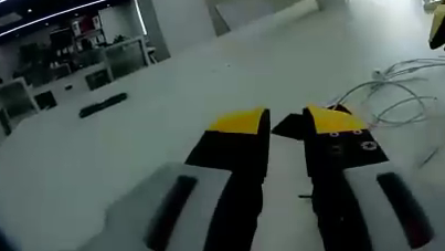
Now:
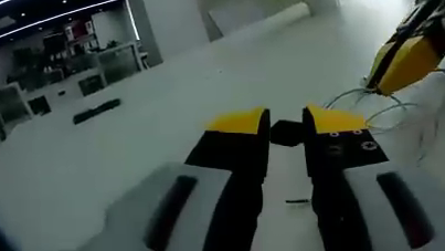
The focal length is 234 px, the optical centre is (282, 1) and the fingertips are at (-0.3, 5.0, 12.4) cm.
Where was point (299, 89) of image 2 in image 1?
[306, 85]
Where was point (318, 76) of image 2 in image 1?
[327, 71]
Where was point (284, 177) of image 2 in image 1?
[286, 175]
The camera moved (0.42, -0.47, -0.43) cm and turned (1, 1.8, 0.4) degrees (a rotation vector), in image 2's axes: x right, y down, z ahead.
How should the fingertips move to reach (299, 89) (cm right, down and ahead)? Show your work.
Match in image 1: (306, 85)
Lens distortion: small
Corrected for the turn = (306, 85) rotated by (-1, -1.8, -0.4) degrees = (299, 89)
Shift in x = 299 - 299 = 0 px, too small to triangulate
Estimated depth ≈ 30.2 cm
Right of the camera ≈ 2.4 cm
Down from the camera ≈ 11.8 cm
From the fingertips = (right, down, depth) - fingertips = (2.4, 11.8, 30.2) - (-0.3, 5.0, 12.4) = (2.7, 6.8, 17.8) cm
Between the fingers? no
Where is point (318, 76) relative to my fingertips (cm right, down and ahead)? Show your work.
Match in image 1: (327, 71)
Lens distortion: small
Corrected for the turn = (327, 71) rotated by (-1, -1.8, -0.4) degrees = (320, 75)
Shift in x = 320 - 318 = 2 px, too small to triangulate
Estimated depth ≈ 32.2 cm
Right of the camera ≈ 5.2 cm
Down from the camera ≈ 10.8 cm
From the fingertips = (right, down, depth) - fingertips = (5.2, 10.8, 32.2) - (-0.3, 5.0, 12.4) = (5.5, 5.8, 19.8) cm
Between the fingers? no
